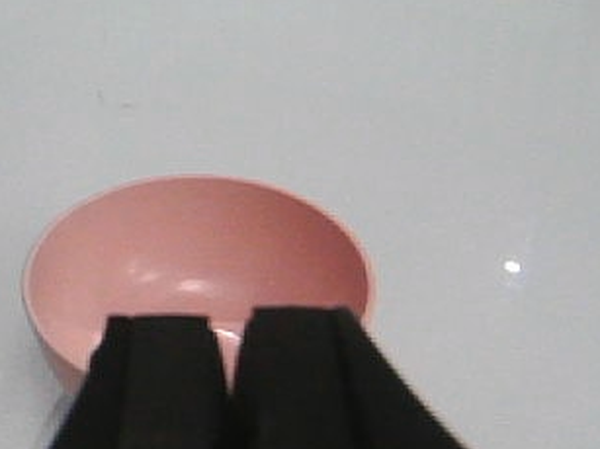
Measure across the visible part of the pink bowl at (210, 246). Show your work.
Real size ~ 13.2 cm
Opposite edges: (23, 291), (366, 261)
Size in pixels = sqrt((366 - 23)**2 + (291 - 261)**2) = 344 px
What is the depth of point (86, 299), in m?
0.404
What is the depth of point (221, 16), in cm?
72.6
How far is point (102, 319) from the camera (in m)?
0.405
